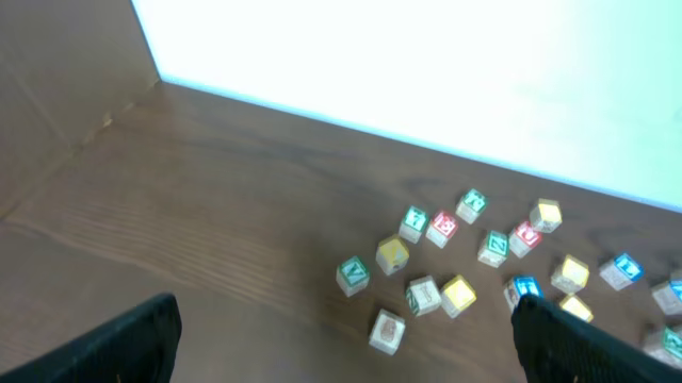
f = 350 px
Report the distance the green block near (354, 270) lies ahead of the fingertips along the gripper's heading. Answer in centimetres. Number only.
26.9
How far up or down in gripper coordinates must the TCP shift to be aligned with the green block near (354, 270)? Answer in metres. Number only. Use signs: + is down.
0.202
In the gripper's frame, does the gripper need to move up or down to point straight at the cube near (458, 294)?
down
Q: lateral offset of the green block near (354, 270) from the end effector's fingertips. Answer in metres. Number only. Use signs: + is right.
0.013
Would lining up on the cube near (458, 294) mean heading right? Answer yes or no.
yes
